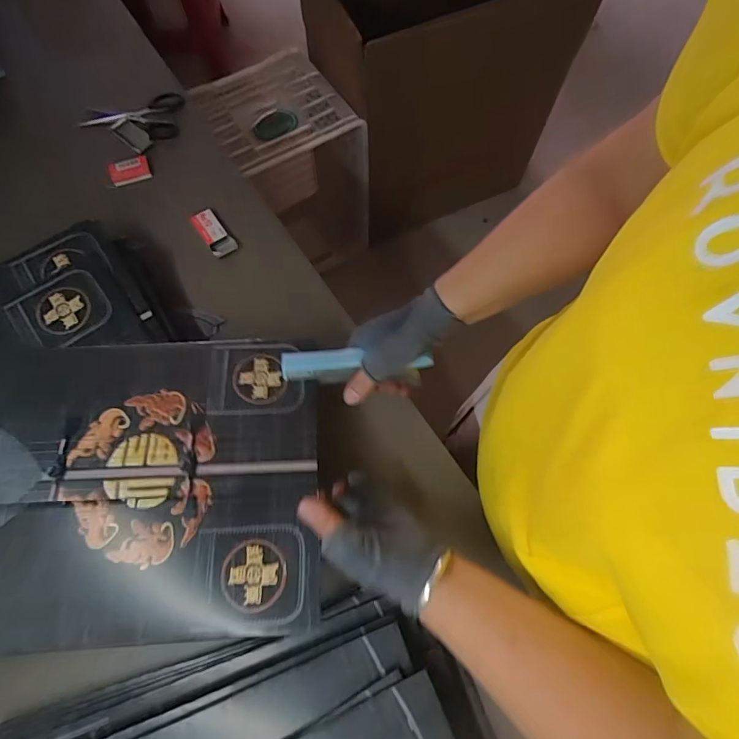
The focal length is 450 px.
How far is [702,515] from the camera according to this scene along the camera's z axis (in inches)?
6.97

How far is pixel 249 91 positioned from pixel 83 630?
1.067 m

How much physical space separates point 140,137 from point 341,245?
2.746ft

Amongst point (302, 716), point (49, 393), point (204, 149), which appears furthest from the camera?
point (204, 149)

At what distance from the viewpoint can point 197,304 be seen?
1.880 feet

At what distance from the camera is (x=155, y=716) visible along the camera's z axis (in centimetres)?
39.3

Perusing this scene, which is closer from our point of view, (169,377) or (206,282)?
(169,377)

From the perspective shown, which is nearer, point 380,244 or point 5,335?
point 5,335

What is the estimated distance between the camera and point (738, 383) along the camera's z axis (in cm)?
16.9

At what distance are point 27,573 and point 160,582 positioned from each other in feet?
0.371

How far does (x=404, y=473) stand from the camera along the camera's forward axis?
519 mm

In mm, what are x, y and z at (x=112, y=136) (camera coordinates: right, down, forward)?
(-375, -339, 661)

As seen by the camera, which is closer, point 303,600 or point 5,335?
point 303,600

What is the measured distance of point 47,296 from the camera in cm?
49.8

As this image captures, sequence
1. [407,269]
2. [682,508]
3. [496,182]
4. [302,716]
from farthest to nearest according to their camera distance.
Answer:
[407,269] > [496,182] > [302,716] > [682,508]

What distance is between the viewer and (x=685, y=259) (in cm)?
18.8

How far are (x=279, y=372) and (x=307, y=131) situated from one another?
2.458 ft

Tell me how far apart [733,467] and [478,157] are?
3.950ft

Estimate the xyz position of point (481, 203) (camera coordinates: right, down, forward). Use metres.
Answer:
(0.347, -0.511, 1.397)

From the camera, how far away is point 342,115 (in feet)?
3.336

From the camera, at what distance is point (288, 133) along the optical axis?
1015mm

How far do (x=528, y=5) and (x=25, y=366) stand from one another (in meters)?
1.037

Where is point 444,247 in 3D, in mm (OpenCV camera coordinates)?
(247, -401, 1488)
